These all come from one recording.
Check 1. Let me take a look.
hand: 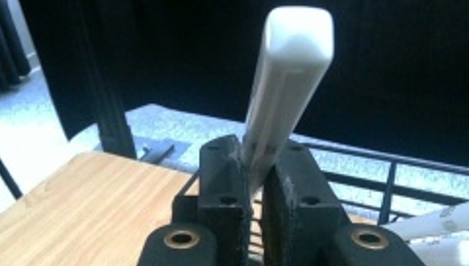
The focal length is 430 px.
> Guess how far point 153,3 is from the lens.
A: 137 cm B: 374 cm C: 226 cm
A
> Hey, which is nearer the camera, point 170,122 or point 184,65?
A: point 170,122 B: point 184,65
B
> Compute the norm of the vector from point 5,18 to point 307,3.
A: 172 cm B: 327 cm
A
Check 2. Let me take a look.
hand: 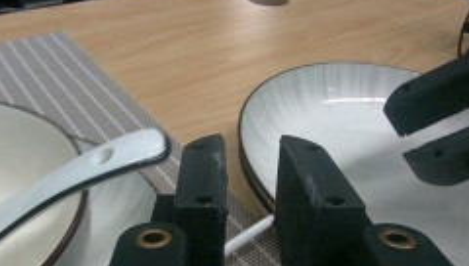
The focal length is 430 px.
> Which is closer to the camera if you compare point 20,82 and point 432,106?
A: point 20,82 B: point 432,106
B
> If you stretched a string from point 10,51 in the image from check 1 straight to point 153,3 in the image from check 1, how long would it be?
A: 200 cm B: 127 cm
B
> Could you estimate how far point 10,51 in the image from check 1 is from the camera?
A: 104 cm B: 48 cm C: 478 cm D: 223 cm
D
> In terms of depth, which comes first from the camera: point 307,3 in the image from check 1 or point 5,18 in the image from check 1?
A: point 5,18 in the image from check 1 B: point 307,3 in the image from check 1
B
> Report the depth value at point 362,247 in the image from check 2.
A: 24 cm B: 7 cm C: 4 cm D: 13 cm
B
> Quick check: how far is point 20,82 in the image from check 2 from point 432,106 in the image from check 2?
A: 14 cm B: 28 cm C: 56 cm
B
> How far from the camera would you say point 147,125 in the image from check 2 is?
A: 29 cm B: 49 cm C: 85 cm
A
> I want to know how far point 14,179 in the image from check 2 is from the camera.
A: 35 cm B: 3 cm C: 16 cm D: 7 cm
C
